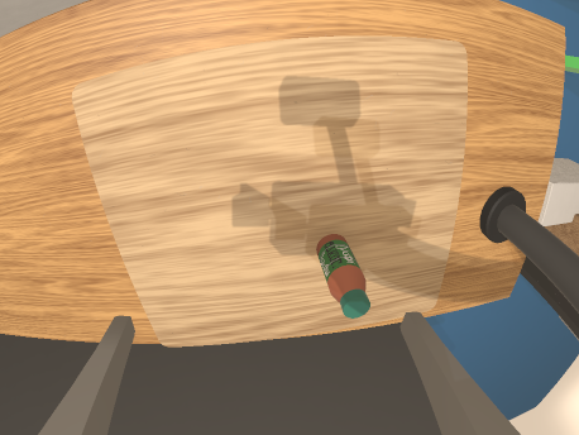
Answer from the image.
Query: What is the Euclidean distance between the bottle near 343,276 and pixel 177,0? [cm] Roughly is fine.
Result: Around 34 cm.
Query: Which is farther from the spot the photo was taken from, pixel 263,366 or the bottle near 343,276?
Result: Pixel 263,366, it's more distant.
Query: Pixel 177,0 — depth? [cm] Roughly is fine.
Result: The camera is 26 cm from pixel 177,0.
Query: Is pixel 403,175 more remote from the camera than pixel 143,67? Yes or no?
Result: yes
Query: Is the distance from the camera to pixel 157,271 smaller than the distance from the camera to pixel 46,55? Yes or no?
Result: no
